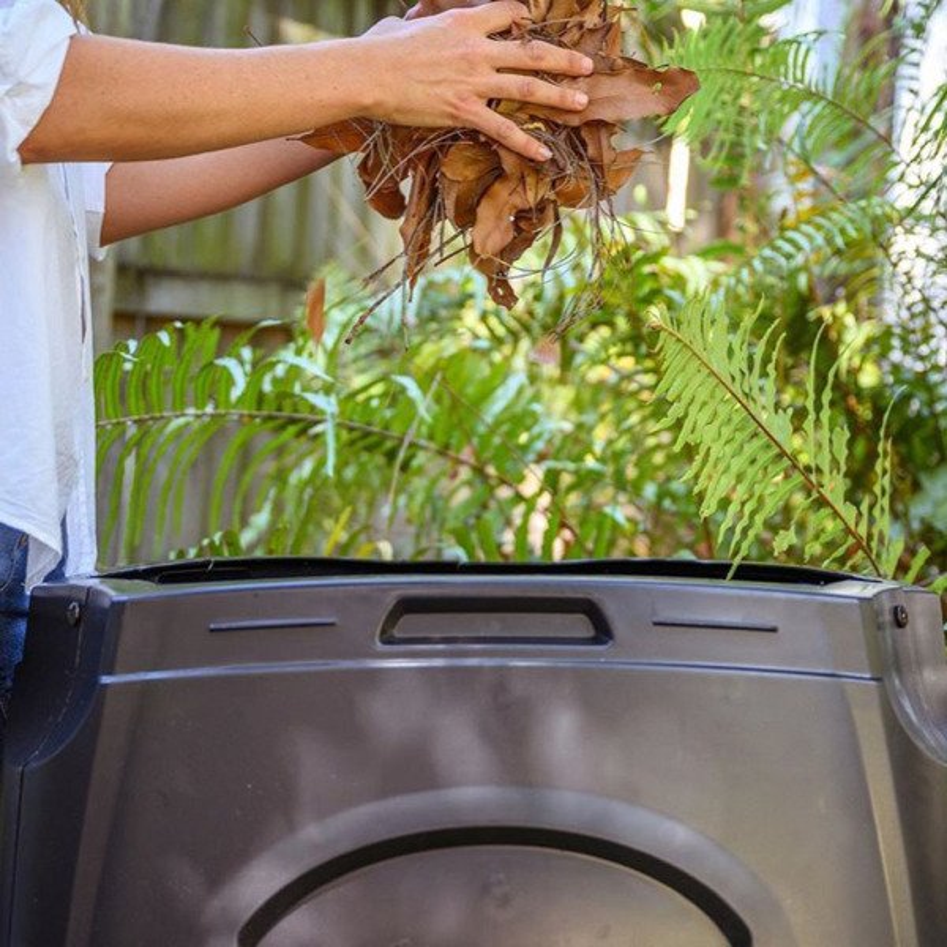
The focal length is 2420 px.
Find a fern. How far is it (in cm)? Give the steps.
Pixel: (769, 447)
Endpoints: (655, 314), (879, 573)
Size in pixels = sqrt((879 - 655)^2 + (573 - 314)^2) = 342 px
Actual size ≈ 29.9 cm
Distance from the camera = focal length * actual size / size in pixels = 2420 * 29.9 / 342 = 211.6 cm
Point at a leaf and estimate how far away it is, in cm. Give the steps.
Pixel: (624, 95)
Endpoints: (523, 111), (698, 82)
Size in pixels = sqrt((698 - 523)^2 + (111 - 82)^2) = 177 px
Actual size ≈ 14.5 cm
Distance from the camera = focal length * actual size / size in pixels = 2420 * 14.5 / 177 = 198.2 cm
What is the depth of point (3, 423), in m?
1.944
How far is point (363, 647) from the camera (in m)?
1.708
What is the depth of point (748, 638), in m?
1.725
